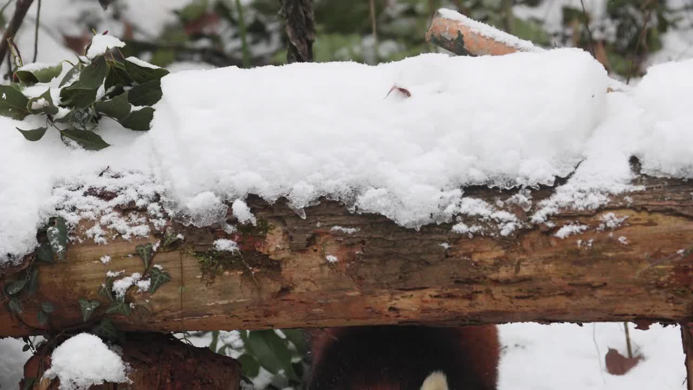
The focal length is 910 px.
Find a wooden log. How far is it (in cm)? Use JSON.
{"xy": [472, 36], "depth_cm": 143.3}
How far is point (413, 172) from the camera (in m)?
1.175
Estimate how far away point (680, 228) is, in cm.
113.6
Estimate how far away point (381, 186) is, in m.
1.178
